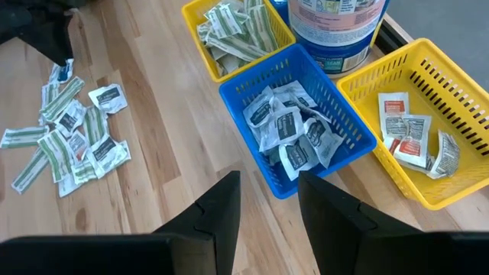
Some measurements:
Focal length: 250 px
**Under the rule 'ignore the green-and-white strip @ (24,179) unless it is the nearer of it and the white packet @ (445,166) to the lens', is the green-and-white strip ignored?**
Yes.

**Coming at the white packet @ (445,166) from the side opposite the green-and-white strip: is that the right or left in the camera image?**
Right.

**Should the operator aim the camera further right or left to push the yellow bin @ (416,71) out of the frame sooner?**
Left.

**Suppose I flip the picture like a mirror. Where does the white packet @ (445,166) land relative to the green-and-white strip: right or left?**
Left.

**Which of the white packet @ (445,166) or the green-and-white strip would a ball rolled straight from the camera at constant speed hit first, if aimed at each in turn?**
The white packet.

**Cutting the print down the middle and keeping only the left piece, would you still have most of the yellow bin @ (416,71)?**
No.

